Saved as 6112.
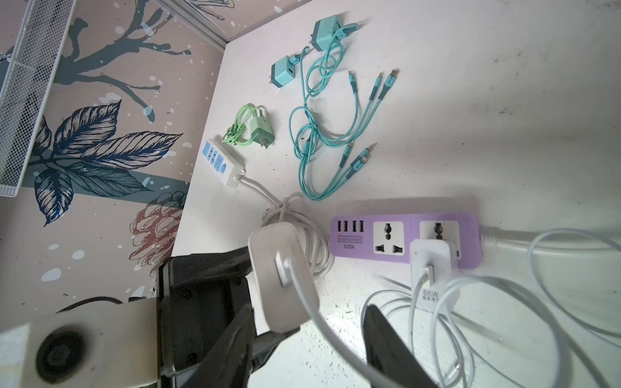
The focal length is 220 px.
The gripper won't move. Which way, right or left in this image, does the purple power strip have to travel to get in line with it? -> Left
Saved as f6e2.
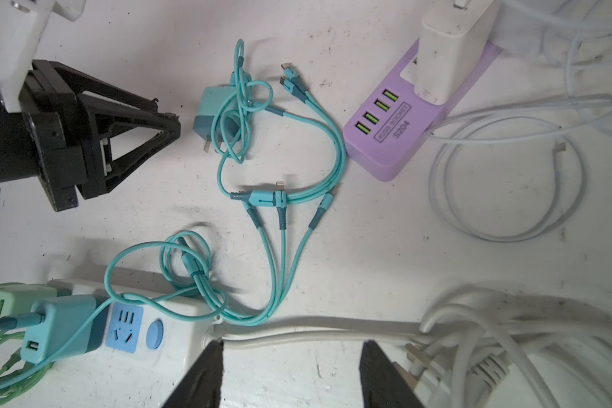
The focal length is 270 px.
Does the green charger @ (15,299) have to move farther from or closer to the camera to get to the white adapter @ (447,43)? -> Closer
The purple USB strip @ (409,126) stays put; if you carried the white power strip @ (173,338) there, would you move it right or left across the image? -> Right
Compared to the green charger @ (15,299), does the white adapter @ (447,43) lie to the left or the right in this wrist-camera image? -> Right
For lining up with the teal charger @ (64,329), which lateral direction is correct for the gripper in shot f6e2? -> Left
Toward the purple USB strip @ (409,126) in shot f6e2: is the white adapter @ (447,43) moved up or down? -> Down
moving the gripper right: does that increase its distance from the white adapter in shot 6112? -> No
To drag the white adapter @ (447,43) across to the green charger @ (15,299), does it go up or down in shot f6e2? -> Down
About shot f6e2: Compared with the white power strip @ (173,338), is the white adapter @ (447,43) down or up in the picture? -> Up
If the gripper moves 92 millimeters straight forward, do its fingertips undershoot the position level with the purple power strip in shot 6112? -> Yes
